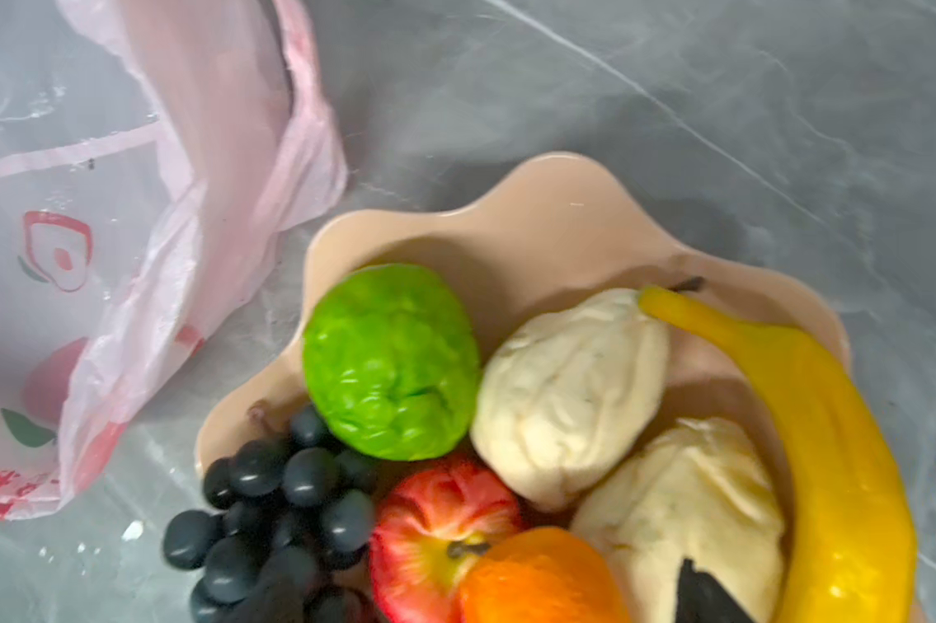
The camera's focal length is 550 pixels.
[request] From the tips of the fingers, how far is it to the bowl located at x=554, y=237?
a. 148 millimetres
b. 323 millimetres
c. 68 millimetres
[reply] a
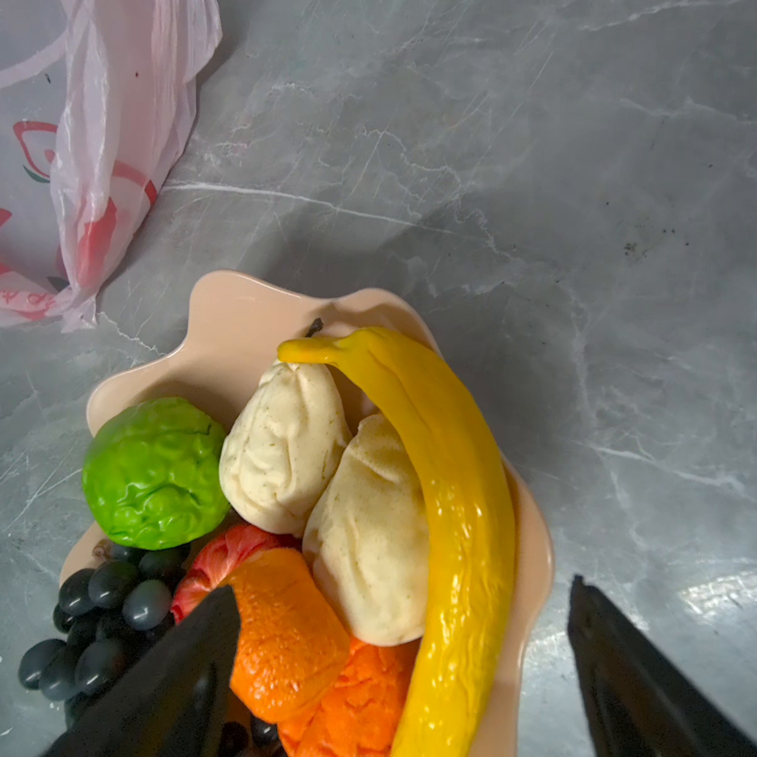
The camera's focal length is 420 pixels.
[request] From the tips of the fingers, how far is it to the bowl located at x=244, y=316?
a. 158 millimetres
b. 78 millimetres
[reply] a
